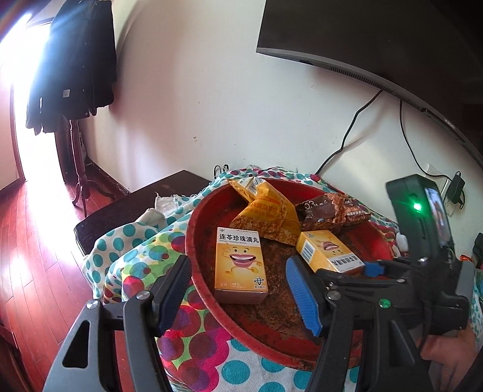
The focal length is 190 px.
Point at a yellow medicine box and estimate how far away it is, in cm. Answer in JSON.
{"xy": [240, 279], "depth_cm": 16.5}
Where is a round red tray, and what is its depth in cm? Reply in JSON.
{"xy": [272, 328], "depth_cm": 15.4}
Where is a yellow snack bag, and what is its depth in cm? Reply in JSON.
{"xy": [270, 214], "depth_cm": 23.8}
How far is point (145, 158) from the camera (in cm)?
87.5
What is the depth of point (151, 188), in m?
0.581
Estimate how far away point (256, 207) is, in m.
0.234
